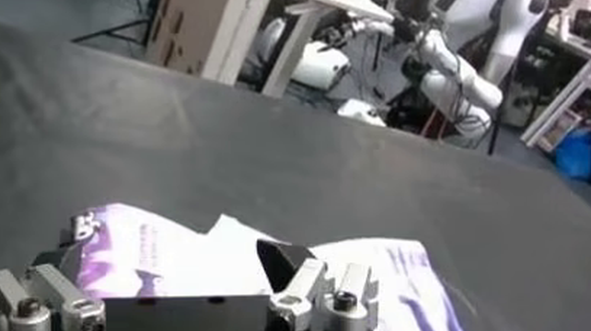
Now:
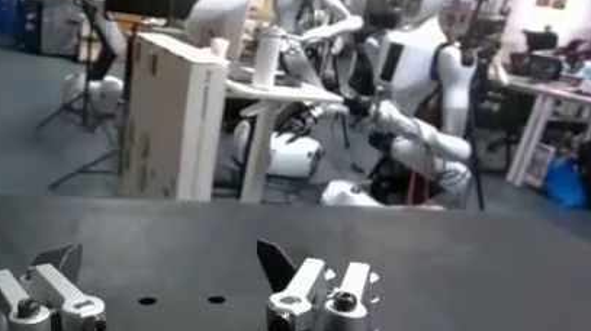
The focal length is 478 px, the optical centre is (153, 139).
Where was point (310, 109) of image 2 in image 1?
[352, 21]
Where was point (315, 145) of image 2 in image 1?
[344, 60]
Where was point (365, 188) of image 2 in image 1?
[381, 113]
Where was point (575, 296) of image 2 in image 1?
[566, 254]
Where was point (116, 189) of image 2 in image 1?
[137, 59]
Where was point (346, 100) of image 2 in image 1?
[395, 21]
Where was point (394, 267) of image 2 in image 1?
[408, 191]
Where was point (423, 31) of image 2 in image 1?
out of view
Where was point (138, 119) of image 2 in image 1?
out of view
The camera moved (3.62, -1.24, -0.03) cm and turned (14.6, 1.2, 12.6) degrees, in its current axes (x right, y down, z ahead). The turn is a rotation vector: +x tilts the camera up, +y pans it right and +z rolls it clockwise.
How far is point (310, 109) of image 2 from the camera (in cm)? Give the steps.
Match in image 1: (352, 21)
Lens distortion: small
Without the rotation = (352, 21) rotated by (-14.6, -1.2, -12.6) degrees = (317, 107)
Shift in x = 317 - 310 = 7 px, too small to triangulate
Depth by eye ≈ 229.2 cm
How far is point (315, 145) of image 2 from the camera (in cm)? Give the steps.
Match in image 1: (344, 60)
Lens distortion: small
Without the rotation = (344, 60) rotated by (-14.6, -1.2, -12.6) degrees = (321, 144)
Shift in x = 321 - 315 = 6 px, too small to triangulate
Depth by eye ≈ 304.0 cm
